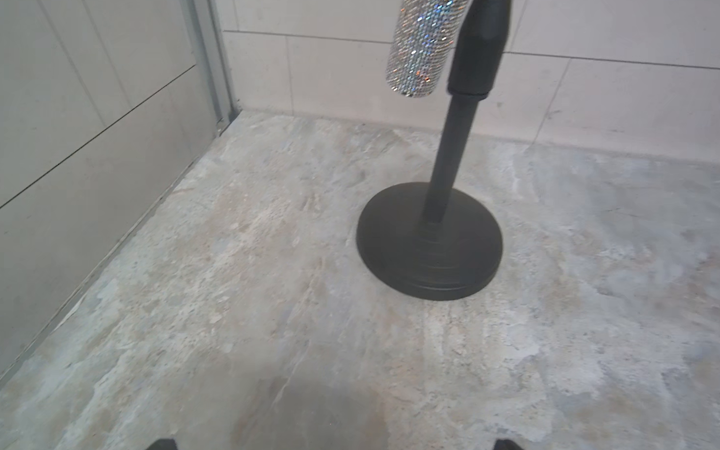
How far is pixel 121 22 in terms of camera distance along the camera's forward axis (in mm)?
306

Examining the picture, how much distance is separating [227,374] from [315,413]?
60 millimetres

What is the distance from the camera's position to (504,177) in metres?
0.345

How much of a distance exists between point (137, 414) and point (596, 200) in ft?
1.302

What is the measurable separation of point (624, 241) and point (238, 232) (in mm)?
320

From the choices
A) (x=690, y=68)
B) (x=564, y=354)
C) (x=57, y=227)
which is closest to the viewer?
(x=564, y=354)

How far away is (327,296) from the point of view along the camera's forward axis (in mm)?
232

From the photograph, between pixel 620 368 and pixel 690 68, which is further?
pixel 690 68

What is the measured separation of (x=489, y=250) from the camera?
254mm

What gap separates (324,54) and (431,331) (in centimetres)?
32.5

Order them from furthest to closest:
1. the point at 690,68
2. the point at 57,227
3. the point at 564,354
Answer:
1. the point at 690,68
2. the point at 57,227
3. the point at 564,354

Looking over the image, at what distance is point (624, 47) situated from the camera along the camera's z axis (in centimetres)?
35.2

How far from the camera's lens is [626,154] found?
385 mm

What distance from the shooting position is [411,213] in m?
0.274

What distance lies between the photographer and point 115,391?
0.574 ft

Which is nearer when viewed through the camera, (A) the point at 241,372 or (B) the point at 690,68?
(A) the point at 241,372

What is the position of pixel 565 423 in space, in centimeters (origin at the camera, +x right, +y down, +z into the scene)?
(11.3, 10.3, 18.0)

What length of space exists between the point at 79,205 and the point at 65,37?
12.1 cm

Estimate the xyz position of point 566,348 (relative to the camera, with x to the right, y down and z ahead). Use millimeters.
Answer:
(131, 75, 213)

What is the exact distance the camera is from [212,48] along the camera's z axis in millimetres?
415

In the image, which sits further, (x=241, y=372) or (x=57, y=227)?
(x=57, y=227)

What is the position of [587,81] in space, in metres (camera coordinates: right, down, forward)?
(0.228, -0.131, 0.371)

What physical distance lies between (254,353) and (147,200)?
8.60 inches
